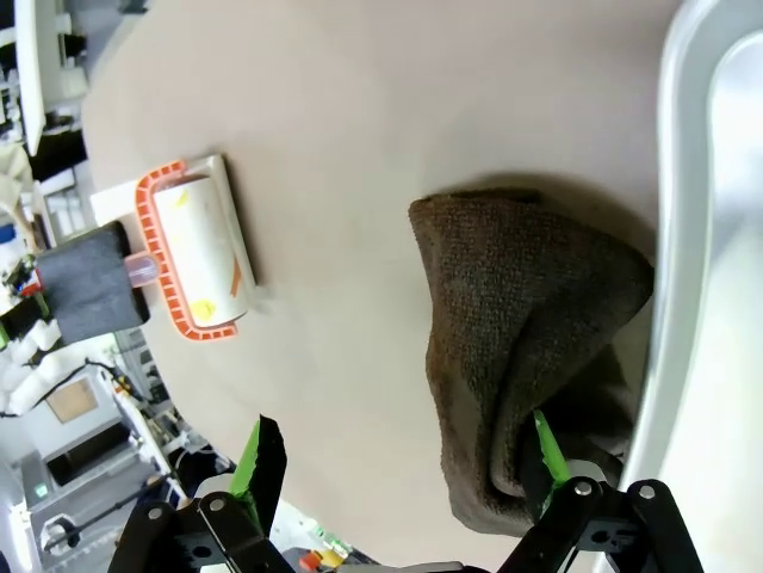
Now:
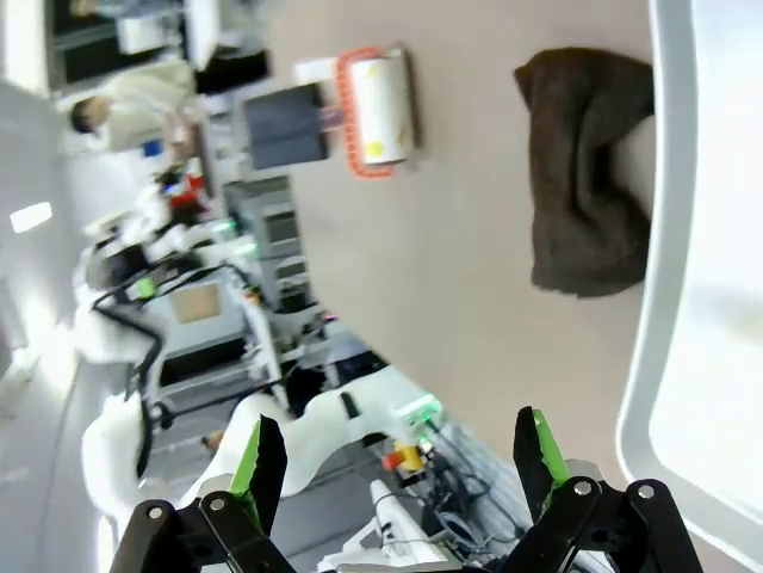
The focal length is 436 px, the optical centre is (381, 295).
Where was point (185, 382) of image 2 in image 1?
[81, 477]
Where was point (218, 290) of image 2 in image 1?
[89, 384]
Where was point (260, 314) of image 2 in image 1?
[133, 407]
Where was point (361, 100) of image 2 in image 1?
[175, 243]
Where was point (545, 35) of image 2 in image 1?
[432, 142]
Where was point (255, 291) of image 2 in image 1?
[123, 384]
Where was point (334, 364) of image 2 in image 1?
hidden
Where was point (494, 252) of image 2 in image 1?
[383, 420]
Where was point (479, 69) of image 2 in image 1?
[329, 191]
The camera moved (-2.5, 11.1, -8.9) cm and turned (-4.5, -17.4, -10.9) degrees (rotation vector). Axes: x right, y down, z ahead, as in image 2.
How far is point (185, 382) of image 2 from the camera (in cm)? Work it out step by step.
In image 1: (81, 477)
Lens distortion: too large to triangulate
Estimated depth ~ 501.2 cm
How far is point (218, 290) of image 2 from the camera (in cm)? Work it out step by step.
In image 1: (89, 384)
Lens distortion: too large to triangulate
Estimated depth ~ 302.5 cm
